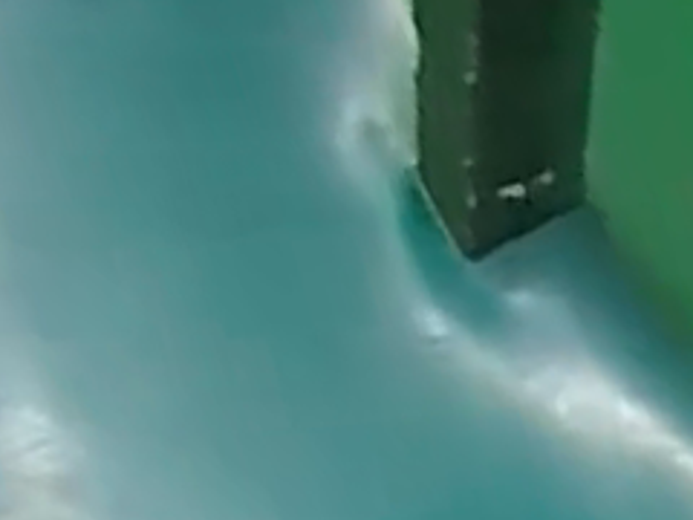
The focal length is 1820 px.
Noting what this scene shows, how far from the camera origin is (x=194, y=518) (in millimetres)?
528

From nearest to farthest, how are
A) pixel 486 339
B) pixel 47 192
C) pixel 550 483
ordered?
pixel 550 483 → pixel 486 339 → pixel 47 192

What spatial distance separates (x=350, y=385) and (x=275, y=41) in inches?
6.27

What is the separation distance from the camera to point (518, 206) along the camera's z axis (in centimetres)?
54.7

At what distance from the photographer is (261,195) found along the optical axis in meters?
0.613

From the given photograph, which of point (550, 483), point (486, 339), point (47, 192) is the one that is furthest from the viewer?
point (47, 192)

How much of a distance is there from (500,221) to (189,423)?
11.2 cm

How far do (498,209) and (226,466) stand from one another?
11.1cm

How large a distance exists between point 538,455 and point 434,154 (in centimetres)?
9.9

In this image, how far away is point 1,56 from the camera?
673 mm

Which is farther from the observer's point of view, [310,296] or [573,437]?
[310,296]

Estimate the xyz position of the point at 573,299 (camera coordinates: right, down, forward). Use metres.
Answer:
(0.070, 0.012, 0.557)

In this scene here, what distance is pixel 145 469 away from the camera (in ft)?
1.803

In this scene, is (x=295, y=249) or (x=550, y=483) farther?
(x=295, y=249)

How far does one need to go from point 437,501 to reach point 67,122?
0.229 m

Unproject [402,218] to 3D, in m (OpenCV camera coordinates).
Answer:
(0.018, -0.013, 0.580)

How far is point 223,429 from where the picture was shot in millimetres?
550

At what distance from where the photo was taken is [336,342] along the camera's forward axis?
0.558 metres

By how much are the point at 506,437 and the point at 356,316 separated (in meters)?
0.081

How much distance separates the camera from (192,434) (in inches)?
21.73

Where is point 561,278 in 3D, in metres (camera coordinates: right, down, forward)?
(0.066, 0.006, 0.557)

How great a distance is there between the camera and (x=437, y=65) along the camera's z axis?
0.513m

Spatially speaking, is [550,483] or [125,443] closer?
[550,483]
